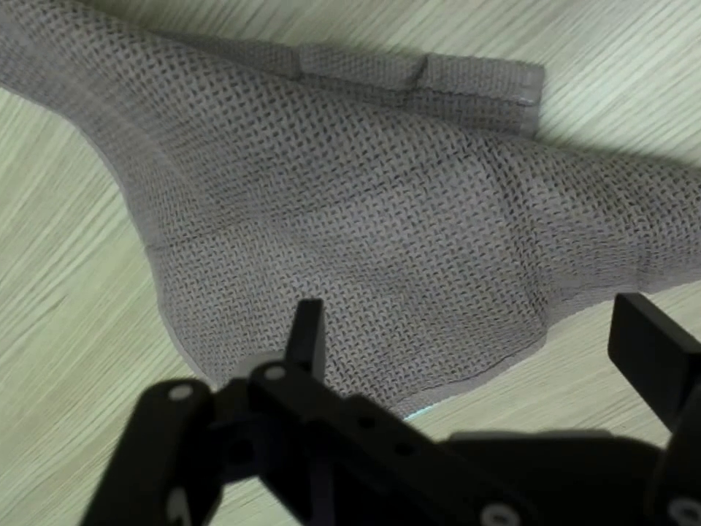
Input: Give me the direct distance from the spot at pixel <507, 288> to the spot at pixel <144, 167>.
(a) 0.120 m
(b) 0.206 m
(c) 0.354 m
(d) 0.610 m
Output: (b)
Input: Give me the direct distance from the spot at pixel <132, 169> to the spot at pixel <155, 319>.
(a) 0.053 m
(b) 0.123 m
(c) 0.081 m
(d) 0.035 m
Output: (b)
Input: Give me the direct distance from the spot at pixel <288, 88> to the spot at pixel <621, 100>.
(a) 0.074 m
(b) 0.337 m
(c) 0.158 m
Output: (c)
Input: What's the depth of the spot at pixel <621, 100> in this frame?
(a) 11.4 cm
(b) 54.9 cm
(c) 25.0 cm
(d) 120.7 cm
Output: (c)
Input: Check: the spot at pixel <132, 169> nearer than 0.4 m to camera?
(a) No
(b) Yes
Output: (b)
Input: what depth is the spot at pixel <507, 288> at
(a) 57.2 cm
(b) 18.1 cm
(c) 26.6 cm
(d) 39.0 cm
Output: (c)
